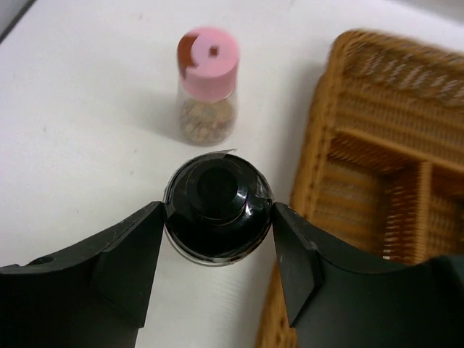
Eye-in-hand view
Looking at the picture, what's the actual width of the pink-capped bottle near (208,54)? Measure in mm.
46 millimeters.

What is the depth value of the black bottle near (218,197)? Measure in mm.
134 millimeters.

Which object, the pink-capped bottle near (208,54) or the wicker tray, has more distance to the camera?
The wicker tray.

I need the actual distance from the wicker tray near (379,181) to the pink-capped bottle near (208,54), not the on-screen one. Measure in mm.
216 millimeters.

